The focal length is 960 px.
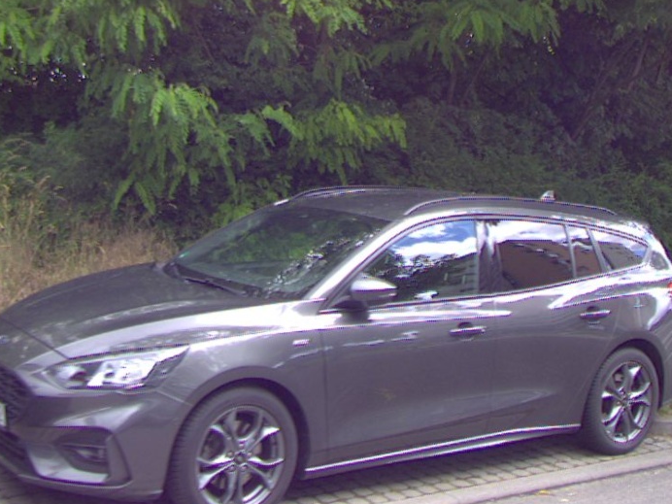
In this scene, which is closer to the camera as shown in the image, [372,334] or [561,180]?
[372,334]

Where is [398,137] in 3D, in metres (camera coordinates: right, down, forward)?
(0.65, -1.19, 10.34)

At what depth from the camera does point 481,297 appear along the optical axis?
17.3ft

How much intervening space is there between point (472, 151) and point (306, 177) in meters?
2.52

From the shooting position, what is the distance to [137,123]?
8.48 metres

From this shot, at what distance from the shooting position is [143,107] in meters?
7.54

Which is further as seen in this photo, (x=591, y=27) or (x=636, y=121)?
(x=591, y=27)

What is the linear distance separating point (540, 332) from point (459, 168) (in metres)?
5.74

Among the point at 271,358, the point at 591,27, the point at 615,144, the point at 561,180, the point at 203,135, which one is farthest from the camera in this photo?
the point at 591,27

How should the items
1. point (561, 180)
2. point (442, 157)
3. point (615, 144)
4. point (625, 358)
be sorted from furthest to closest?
point (615, 144) > point (561, 180) > point (442, 157) > point (625, 358)

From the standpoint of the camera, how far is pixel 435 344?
5.11 metres

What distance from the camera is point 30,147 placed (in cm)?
930

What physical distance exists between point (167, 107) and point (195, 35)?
2117 millimetres

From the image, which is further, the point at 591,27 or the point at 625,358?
the point at 591,27

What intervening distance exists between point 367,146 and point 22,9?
12.7 feet

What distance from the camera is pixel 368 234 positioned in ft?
16.0

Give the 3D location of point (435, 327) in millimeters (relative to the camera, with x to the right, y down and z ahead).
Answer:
(501, 375, 5030)

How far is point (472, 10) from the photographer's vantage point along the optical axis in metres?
8.63

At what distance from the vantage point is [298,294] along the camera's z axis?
4.56 m

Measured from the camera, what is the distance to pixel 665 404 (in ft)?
21.9

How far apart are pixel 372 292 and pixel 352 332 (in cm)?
22

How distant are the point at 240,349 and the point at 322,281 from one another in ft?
2.03

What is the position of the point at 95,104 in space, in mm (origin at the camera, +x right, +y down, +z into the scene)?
(-2318, -1359, 8972)
